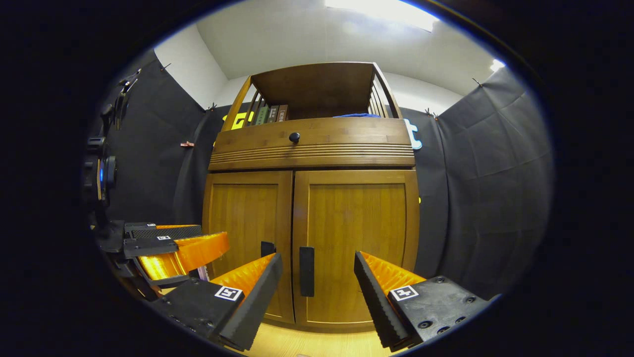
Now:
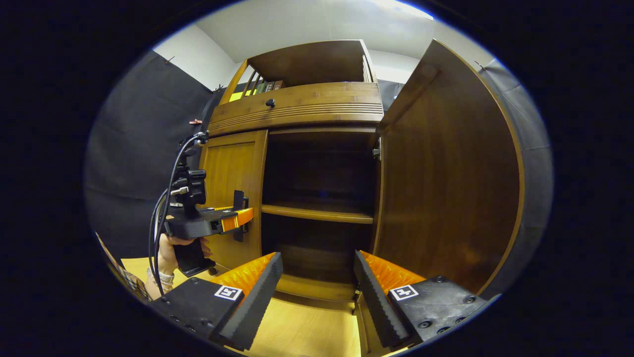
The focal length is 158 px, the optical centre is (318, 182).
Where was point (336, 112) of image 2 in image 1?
[370, 155]
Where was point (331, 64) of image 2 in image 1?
[338, 91]
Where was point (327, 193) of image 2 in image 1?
hidden
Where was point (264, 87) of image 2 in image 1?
[267, 111]
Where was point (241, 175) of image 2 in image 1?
[263, 223]
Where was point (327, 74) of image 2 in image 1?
[332, 101]
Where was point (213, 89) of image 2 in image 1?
[205, 107]
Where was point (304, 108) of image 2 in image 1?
[335, 147]
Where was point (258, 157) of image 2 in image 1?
[285, 203]
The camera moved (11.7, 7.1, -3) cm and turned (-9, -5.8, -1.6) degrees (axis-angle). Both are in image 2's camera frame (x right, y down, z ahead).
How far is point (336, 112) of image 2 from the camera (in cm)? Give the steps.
Same point in image 1: (370, 155)
Lens distortion: too large to triangulate
Depth by eye ≈ 35.1 cm
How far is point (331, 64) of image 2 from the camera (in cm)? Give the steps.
Same point in image 1: (338, 91)
Lens distortion: too large to triangulate
Depth by eye ≈ 61.2 cm
